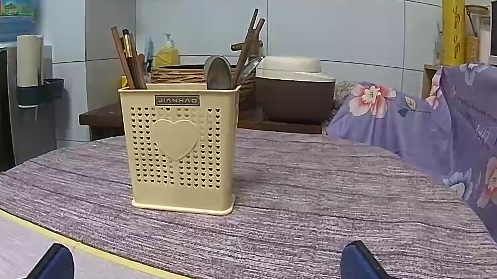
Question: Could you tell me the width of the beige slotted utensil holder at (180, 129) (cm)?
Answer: It's about 13.2 cm across.

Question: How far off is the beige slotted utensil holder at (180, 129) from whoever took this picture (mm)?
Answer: Its depth is about 382 mm.

